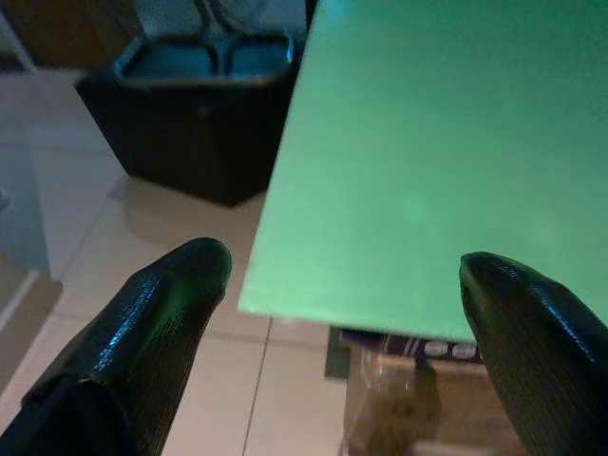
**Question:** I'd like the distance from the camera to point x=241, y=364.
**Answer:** ~779 mm

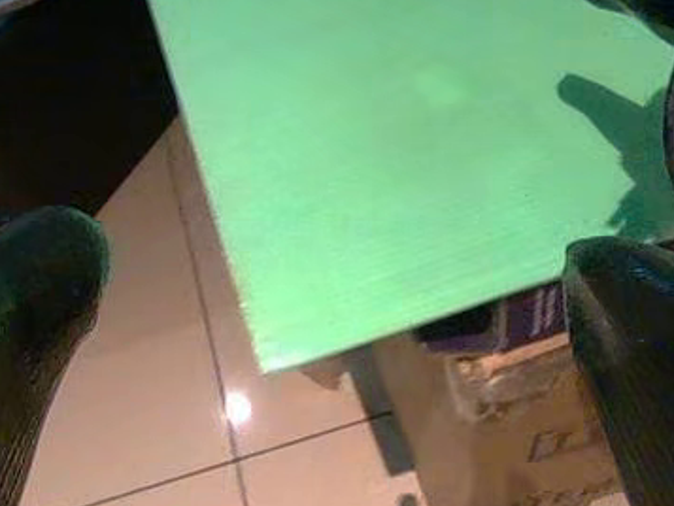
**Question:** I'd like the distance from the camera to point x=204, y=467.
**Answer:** ~819 mm

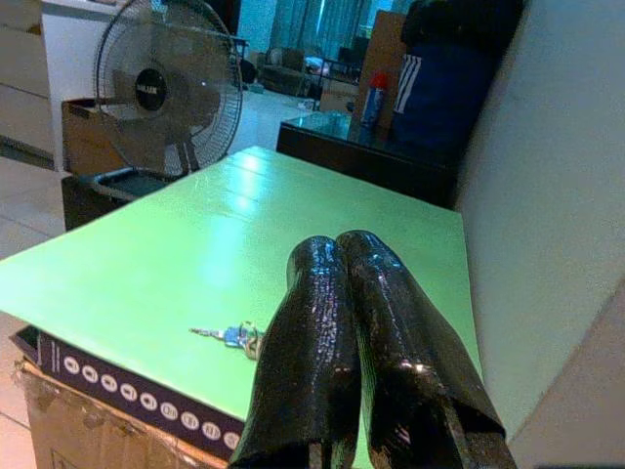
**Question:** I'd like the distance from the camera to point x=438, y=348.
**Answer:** ~63 mm

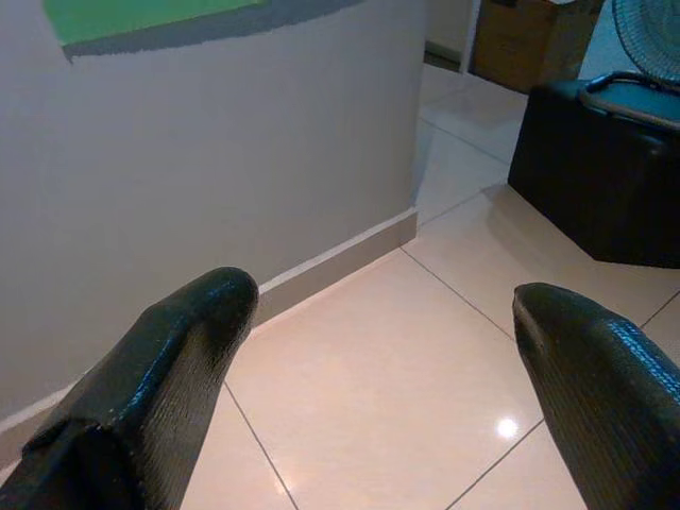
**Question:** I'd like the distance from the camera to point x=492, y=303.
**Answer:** ~987 mm

